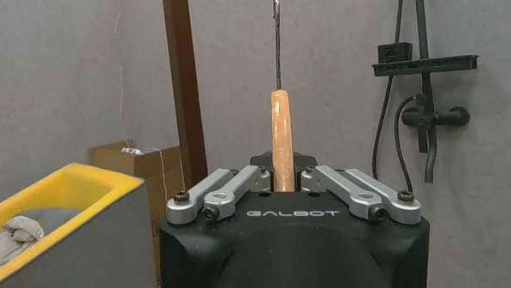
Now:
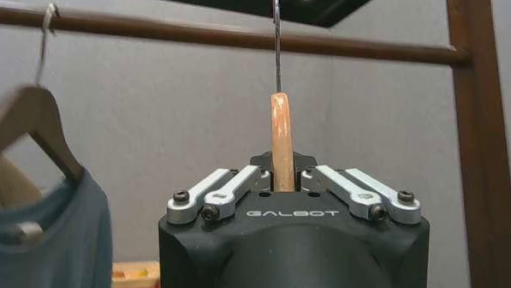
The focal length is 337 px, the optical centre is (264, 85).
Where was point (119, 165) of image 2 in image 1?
out of view
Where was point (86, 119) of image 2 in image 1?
out of view
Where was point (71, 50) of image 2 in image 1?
out of view
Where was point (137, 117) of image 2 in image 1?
out of view
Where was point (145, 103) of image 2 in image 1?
out of view
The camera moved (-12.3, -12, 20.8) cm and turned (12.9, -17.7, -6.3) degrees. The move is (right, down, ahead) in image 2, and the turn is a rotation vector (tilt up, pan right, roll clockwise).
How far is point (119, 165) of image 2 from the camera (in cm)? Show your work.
Match in image 1: out of view, so can't triangulate
Depth by eye ≈ 89.5 cm
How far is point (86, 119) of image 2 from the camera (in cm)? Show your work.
Match in image 1: out of view, so can't triangulate
Depth by eye ≈ 88.6 cm
